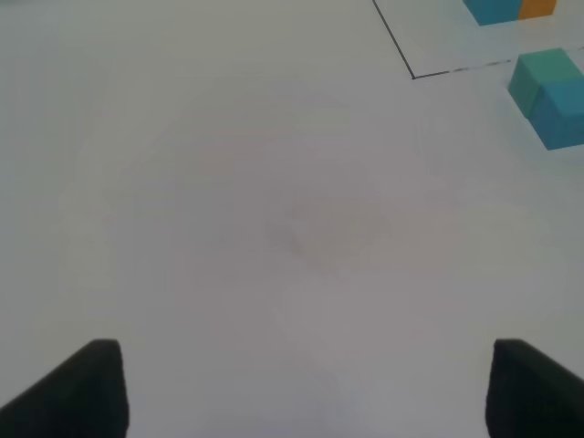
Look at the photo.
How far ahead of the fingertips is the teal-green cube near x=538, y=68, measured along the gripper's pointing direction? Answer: 0.390m
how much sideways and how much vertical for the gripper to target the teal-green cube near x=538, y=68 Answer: 0.206m right and 0.009m up
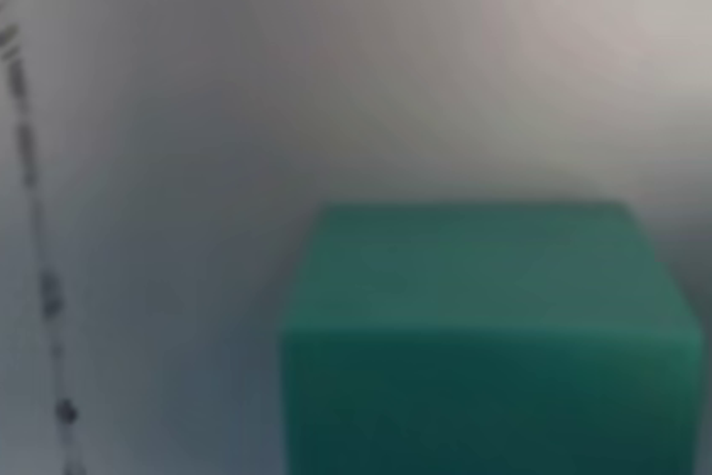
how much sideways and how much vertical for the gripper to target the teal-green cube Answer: 0.011m right and 0.017m up
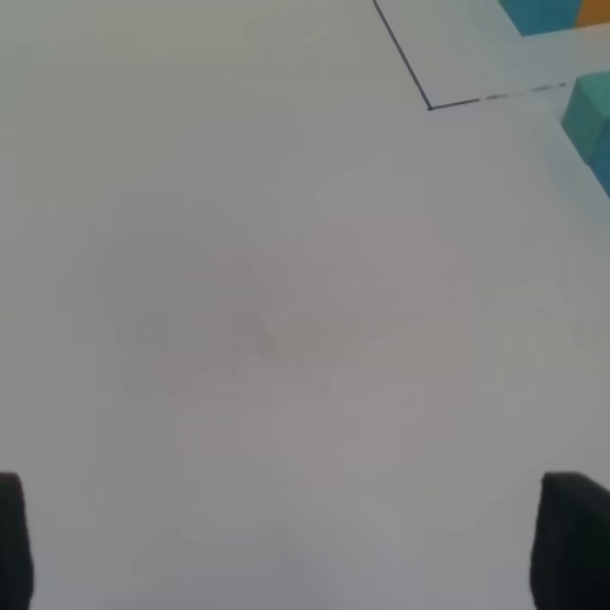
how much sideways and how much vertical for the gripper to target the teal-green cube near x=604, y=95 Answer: 0.206m right and 0.009m up
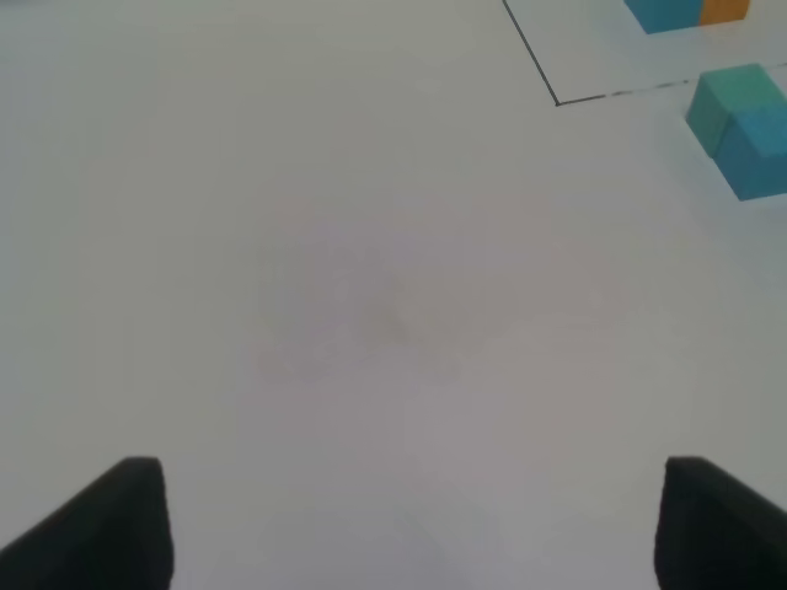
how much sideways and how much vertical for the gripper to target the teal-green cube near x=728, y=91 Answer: 0.207m right and 0.010m up
